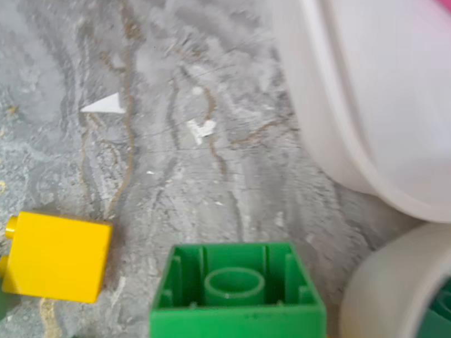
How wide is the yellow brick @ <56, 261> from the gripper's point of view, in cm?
4
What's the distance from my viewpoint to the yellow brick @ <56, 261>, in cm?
16
